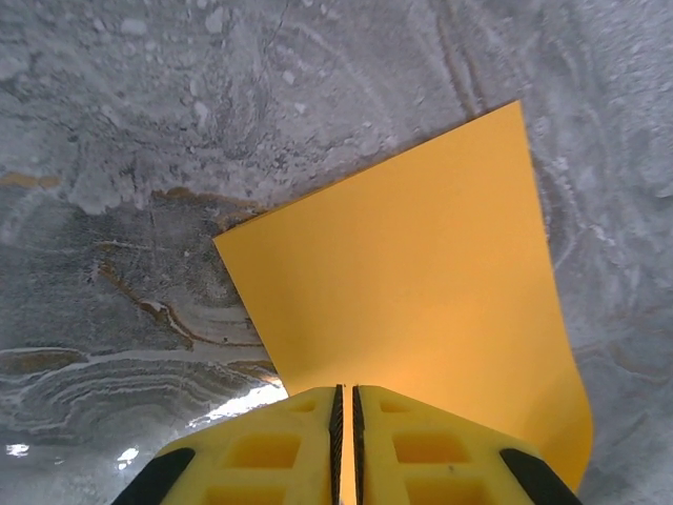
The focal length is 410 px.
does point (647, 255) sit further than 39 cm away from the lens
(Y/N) N
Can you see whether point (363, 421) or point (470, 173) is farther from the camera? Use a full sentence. Out of point (363, 421) and point (470, 173), the one further from the camera is point (470, 173).
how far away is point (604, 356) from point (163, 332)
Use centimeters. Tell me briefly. Straight-line distance, point (163, 332) to point (604, 356): 16.1 cm.
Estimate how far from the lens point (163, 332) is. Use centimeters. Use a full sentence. In camera coordinates, point (163, 332) has a depth of 9.1 cm.
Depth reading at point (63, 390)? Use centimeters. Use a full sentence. Along the camera's viewing axis, point (63, 390) is 8.5 cm out.
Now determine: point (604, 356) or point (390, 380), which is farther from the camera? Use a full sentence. Of the pair point (604, 356) and point (390, 380), the one farther out is point (604, 356).
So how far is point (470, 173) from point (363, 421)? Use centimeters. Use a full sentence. The actual distance between point (470, 173) and point (363, 421) is close to 7.6 cm.
